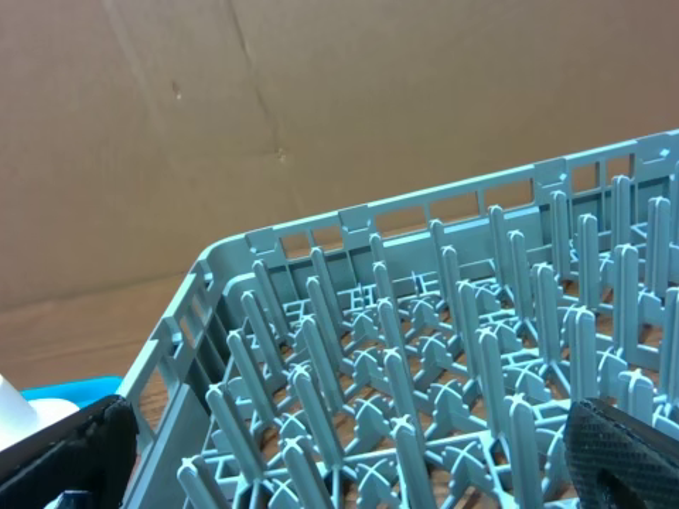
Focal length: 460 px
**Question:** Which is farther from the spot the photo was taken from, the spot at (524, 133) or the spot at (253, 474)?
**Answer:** The spot at (524, 133) is the more distant one.

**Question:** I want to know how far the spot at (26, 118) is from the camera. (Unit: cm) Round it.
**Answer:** Estimated at 61 centimetres.

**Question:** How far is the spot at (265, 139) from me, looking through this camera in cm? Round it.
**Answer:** Around 59 centimetres.

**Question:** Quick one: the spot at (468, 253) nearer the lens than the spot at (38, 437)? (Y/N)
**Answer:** N

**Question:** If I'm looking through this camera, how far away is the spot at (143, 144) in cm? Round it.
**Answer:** It's 61 centimetres away.

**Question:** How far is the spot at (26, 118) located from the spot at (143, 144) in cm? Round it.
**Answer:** Around 16 centimetres, point to point.

